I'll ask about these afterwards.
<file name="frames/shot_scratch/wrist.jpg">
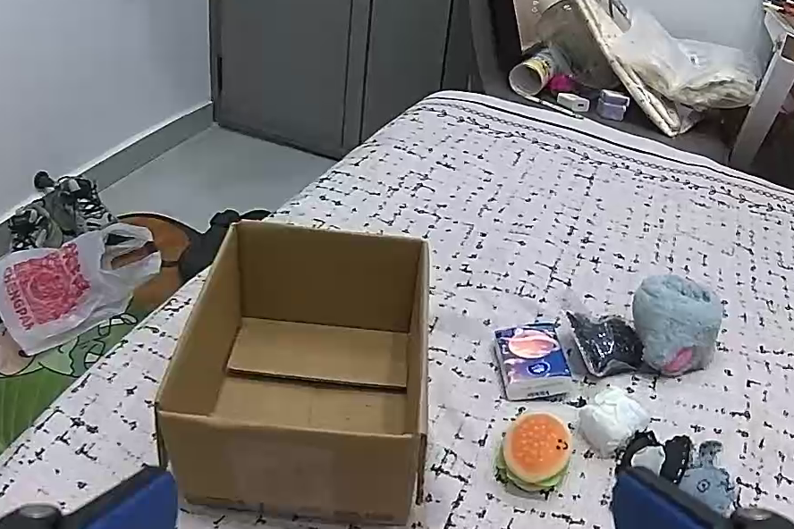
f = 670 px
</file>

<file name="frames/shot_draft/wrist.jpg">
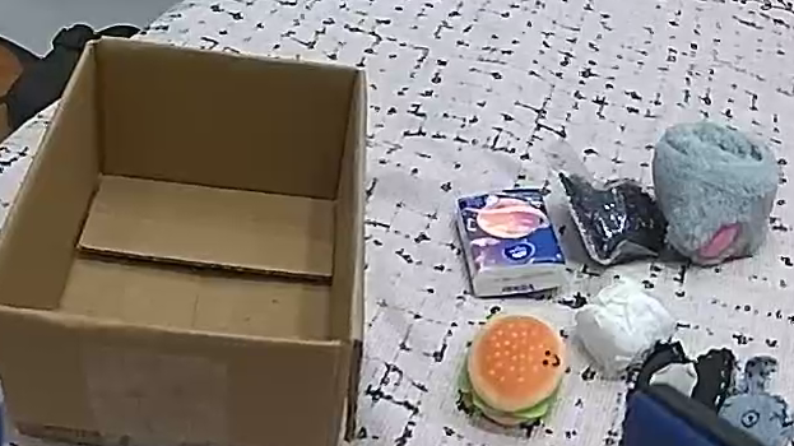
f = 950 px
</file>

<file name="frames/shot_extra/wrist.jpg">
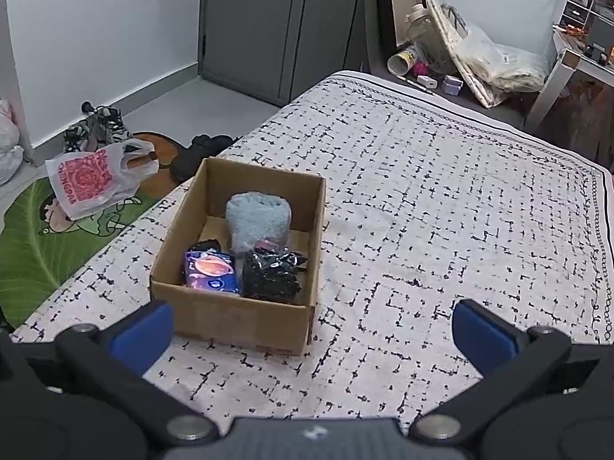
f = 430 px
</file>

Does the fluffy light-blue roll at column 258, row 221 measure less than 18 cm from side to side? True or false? True
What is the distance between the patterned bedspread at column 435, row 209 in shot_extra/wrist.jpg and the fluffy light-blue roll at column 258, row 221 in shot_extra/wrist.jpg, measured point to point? Around 30.3 cm
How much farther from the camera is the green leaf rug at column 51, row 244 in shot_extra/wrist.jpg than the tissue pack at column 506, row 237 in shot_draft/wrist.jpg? 49.5 cm
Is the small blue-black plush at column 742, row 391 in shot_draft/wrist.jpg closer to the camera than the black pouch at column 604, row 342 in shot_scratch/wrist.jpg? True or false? True
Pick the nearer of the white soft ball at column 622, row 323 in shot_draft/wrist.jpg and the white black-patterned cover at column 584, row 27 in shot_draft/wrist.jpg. The white soft ball
